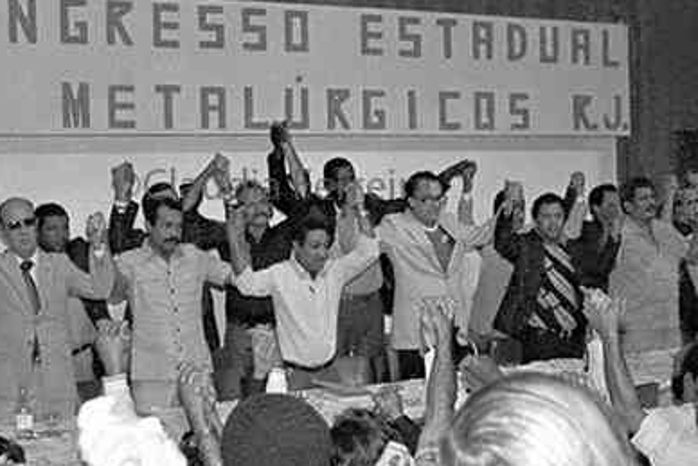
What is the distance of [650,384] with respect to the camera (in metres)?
4.21

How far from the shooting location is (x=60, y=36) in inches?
255

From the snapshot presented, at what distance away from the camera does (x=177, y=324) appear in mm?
5057

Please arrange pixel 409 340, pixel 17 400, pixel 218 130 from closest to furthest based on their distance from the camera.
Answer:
pixel 17 400
pixel 409 340
pixel 218 130

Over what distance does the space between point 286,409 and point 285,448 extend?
0.06 m

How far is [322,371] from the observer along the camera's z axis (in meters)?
5.08

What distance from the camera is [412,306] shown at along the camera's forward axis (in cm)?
578

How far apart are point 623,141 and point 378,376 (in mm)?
3595

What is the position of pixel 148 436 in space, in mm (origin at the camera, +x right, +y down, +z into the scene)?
(-171, 173, 1026)

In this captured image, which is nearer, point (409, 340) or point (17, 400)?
point (17, 400)

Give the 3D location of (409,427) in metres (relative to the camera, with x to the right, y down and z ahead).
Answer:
(0.15, 0.48, 2.98)

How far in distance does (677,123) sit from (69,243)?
4747 millimetres

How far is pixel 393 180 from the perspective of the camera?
25.2 feet

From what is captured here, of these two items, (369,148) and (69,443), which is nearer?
(69,443)

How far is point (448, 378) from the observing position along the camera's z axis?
8.57 feet

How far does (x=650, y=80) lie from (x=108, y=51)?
4.04m

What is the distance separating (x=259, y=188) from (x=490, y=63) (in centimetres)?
267

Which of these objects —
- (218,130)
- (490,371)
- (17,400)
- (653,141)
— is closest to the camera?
(490,371)

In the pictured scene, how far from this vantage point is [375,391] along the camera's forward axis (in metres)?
4.09

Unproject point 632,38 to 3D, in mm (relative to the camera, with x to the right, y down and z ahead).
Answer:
(2015, -1383, 8599)

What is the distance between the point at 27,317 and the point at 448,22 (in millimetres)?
3880

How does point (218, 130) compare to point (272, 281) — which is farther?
point (218, 130)

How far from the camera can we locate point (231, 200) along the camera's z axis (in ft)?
20.8
